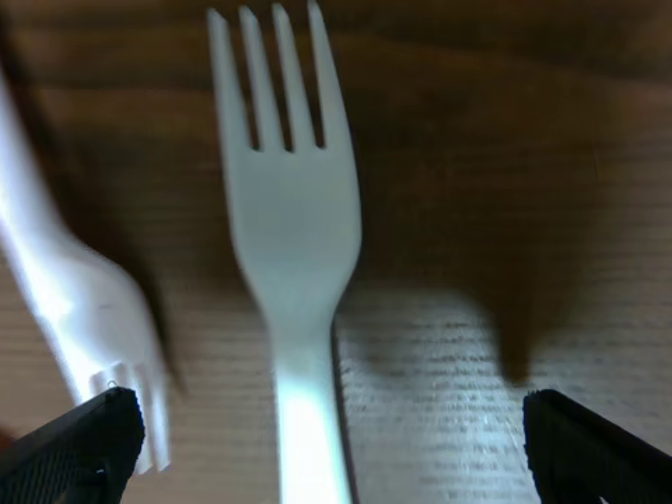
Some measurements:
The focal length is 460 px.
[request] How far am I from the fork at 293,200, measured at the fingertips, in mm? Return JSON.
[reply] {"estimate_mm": 45}
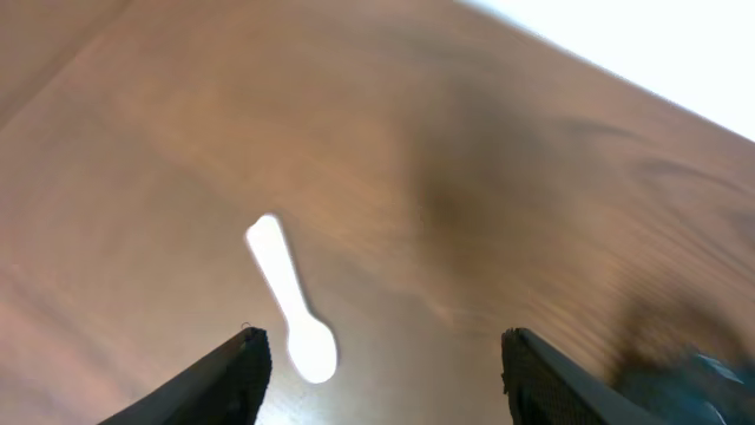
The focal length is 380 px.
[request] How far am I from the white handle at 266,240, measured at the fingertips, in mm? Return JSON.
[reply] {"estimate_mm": 297}
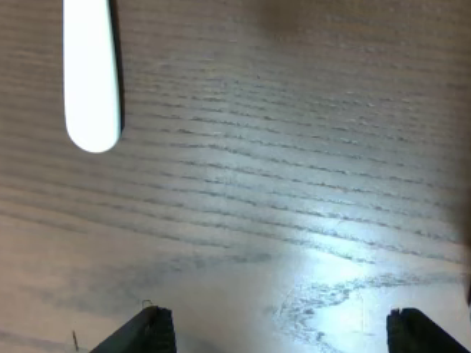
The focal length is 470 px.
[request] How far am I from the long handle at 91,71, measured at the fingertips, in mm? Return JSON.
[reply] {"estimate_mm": 132}
